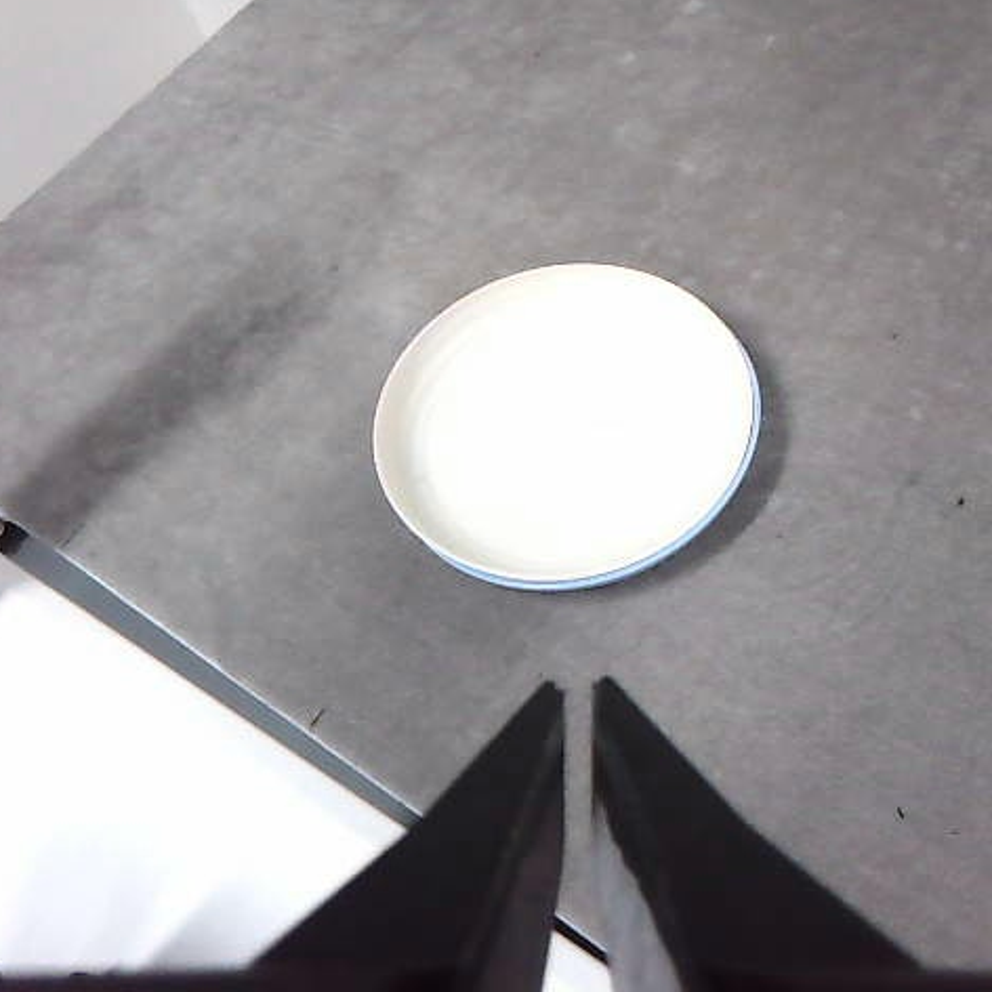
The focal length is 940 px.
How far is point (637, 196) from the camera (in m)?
0.616
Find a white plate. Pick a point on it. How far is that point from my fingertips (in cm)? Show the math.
Where the fingertips would meet: at (581, 712), depth: about 12.3 cm
White plate: at (568, 419), depth: about 52.0 cm
Forward = object depth - fingertip depth = 52.0 - 12.3 = 39.7 cm
Right of the fingertips: about -0.4 cm
Down from the fingertips: about -6.6 cm
Straight-line distance = sqrt(forward^2 + right^2 + down^2) = sqrt(39.7^2 + (-0.4)^2 + (-6.6)^2) = 40.2 cm
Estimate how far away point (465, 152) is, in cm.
68.2
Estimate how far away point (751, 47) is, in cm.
66.9
